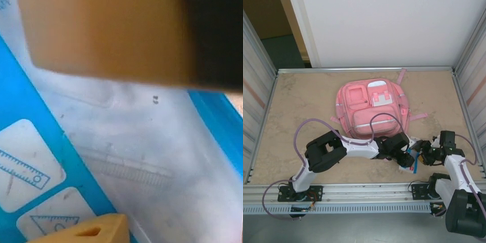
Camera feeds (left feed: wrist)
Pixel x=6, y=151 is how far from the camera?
9.1 centimetres
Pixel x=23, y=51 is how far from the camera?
9.3 centimetres
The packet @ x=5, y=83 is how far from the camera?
9.1 centimetres
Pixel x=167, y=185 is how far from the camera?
10.6 centimetres
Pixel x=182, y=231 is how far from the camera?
10.7 centimetres
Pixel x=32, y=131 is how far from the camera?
9.3 centimetres
